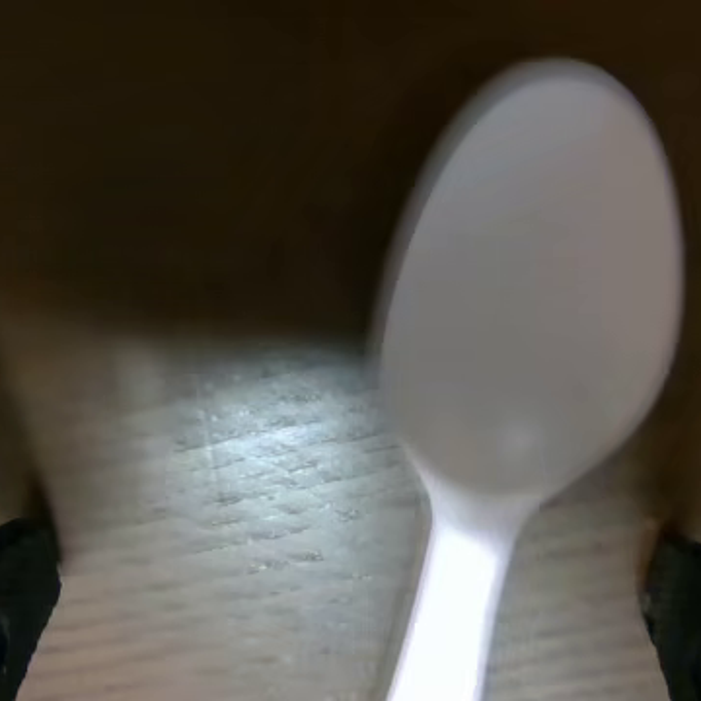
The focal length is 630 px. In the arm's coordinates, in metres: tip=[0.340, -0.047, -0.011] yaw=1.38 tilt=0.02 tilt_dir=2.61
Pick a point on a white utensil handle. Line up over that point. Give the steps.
White utensil handle: pixel (441, 664)
Spot straight below the gripper: (345, 561)
Offset right in the picture ≈ 0.016 m
Offset up in the picture ≈ -0.023 m
Picture right, in the arm's axes = (cos(yaw), sin(yaw)) = (cos(1.38), sin(1.38)) = (0.190, 0.982)
Picture up, in the arm's axes = (-sin(yaw), cos(yaw)) = (-0.982, 0.190)
Move = offset right × picture right + offset up × picture up = 0.016 × (0.190, 0.982) + (-0.023) × (-0.982, 0.190) = (0.026, 0.011) m
Target = tip + move = (0.340, -0.047) + (0.026, 0.011) = (0.366, -0.036) m
Length of the move = √(0.026² + 0.011²) = 0.028 m
Lined up to begin with (within 0.02 m)? 0.028 ≥ 0.02, so no
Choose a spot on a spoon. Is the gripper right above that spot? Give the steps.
Spoon: pixel (532, 312)
Spot straight below the gripper: (345, 561)
Offset right in the picture ≈ 0.024 m
Offset up in the picture ≈ 0.041 m
Picture right, in the arm's axes = (cos(yaw), sin(yaw)) = (cos(1.38), sin(1.38)) = (0.190, 0.982)
Picture up, in the arm's axes = (-sin(yaw), cos(yaw)) = (-0.982, 0.190)
Move = offset right × picture right + offset up × picture up = 0.024 × (0.190, 0.982) + 0.041 × (-0.982, 0.190) = (-0.036, 0.031) m
Target = tip + move = (0.340, -0.047) + (-0.036, 0.031) = (0.304, -0.016) m
Length of the move = √((-0.036)² + 0.031²) = 0.048 m
Lined up (within 0.02 m)? 0.048 ≥ 0.02, so no
